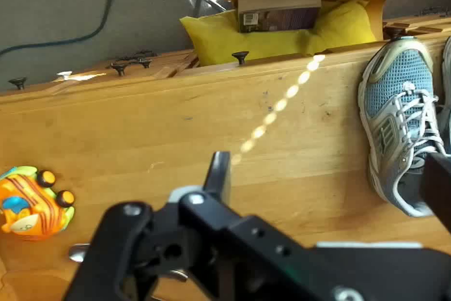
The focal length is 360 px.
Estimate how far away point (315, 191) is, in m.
0.601
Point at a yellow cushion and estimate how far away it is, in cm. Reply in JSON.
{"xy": [342, 28], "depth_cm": 78.5}
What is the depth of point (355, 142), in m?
0.575
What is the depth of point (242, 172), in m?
0.587
